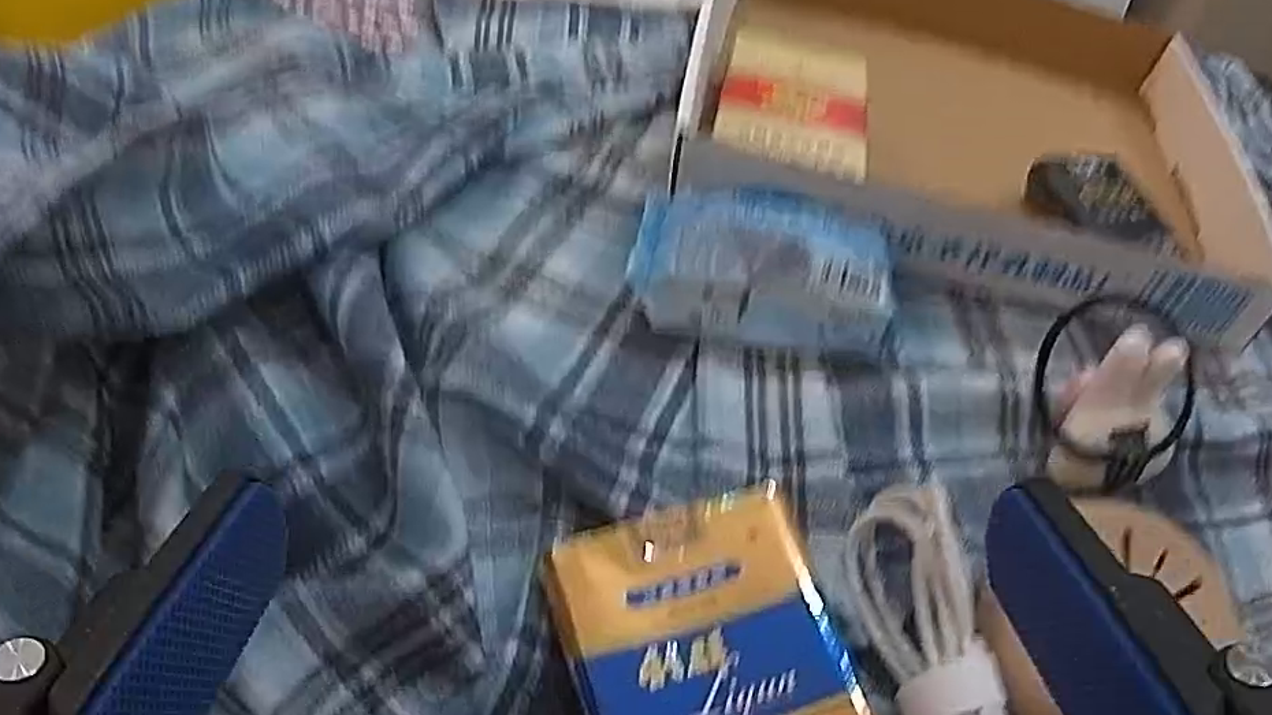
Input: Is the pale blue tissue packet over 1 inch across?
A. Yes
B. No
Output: A
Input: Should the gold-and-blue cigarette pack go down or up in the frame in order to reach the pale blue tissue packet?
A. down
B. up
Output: B
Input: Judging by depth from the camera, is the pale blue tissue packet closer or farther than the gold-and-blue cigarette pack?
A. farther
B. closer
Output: A
